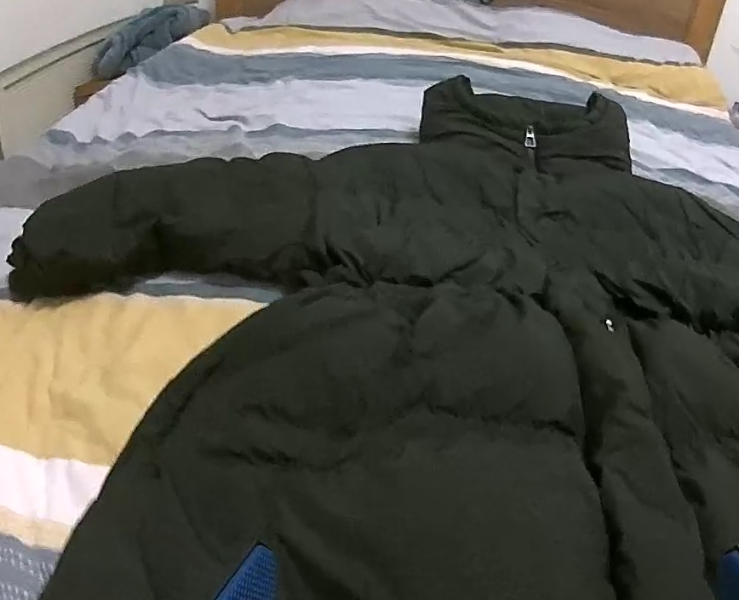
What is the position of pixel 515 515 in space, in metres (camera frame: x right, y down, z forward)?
(0.061, 0.093, 0.207)

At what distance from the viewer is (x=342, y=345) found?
0.32 m

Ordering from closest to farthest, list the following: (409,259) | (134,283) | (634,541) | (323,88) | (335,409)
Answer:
1. (634,541)
2. (335,409)
3. (409,259)
4. (134,283)
5. (323,88)

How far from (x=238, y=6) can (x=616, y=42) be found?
1.31 metres

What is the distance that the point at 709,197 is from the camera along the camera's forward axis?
0.68 meters

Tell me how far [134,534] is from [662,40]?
72.51 inches

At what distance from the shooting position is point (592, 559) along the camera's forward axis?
188 mm

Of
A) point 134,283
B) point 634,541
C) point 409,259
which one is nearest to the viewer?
point 634,541

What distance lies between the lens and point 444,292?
36.7 cm

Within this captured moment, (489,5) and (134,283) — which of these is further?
(489,5)

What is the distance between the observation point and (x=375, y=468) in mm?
238

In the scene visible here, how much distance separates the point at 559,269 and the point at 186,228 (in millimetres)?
328

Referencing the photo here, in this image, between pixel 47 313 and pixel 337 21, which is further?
pixel 337 21

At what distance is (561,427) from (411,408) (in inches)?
3.15

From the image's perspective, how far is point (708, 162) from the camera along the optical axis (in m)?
0.83

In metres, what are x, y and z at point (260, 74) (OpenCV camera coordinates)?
(-0.263, -0.503, 1.086)

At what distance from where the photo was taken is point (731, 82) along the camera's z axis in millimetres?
1549

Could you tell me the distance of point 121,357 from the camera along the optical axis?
1.284ft

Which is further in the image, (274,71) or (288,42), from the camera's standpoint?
(288,42)

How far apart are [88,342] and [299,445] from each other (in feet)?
0.85

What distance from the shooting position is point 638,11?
57.79 inches

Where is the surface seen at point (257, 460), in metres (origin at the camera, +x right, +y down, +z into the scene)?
(-0.059, 0.078, 0.253)

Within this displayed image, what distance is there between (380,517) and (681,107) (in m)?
1.43
